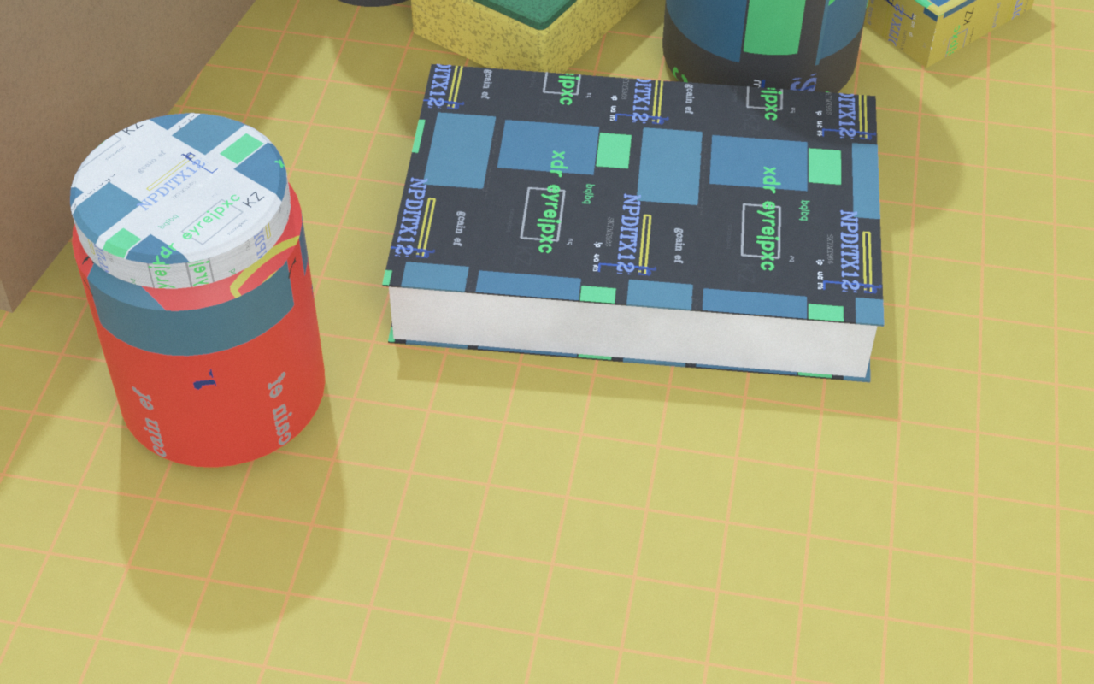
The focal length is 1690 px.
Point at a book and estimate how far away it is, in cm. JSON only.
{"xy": [641, 223], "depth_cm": 63.3}
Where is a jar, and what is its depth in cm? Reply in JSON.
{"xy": [199, 287], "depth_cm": 52.9}
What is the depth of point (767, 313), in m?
0.60
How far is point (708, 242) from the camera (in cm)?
62.6
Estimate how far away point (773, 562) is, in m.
0.57
